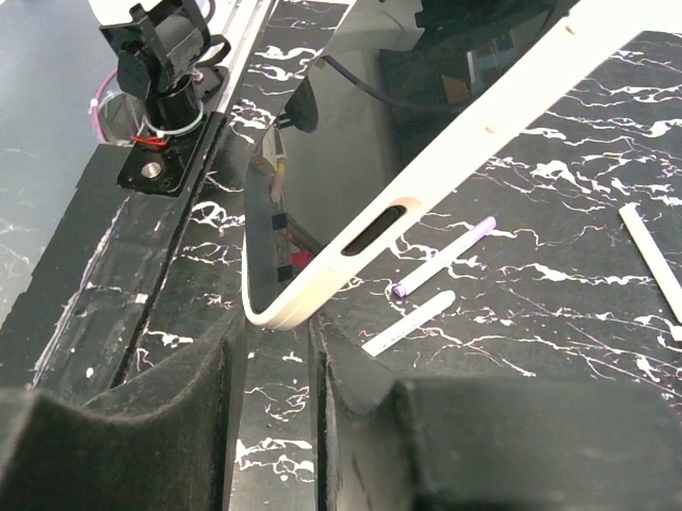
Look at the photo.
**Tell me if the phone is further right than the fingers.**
yes

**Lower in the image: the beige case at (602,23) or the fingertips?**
the fingertips

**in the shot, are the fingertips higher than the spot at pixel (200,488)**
yes

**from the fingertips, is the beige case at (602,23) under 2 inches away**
no

